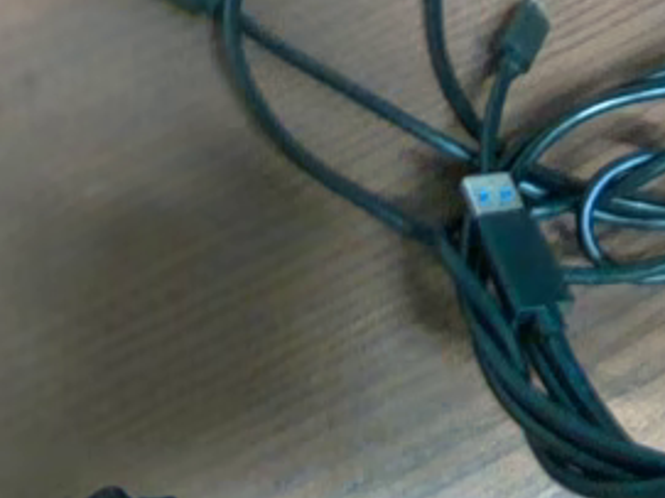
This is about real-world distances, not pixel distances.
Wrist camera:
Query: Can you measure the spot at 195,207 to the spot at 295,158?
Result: About 1.2in.
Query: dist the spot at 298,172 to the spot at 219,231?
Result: About 1.0in.
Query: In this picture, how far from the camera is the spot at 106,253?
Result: About 8.3in.
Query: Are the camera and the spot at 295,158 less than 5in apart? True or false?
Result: False.
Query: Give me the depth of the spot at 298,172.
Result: About 8.6in.
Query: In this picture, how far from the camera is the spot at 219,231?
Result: About 8.4in.
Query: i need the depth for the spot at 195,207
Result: About 8.5in.
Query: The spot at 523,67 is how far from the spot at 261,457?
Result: About 5.1in.
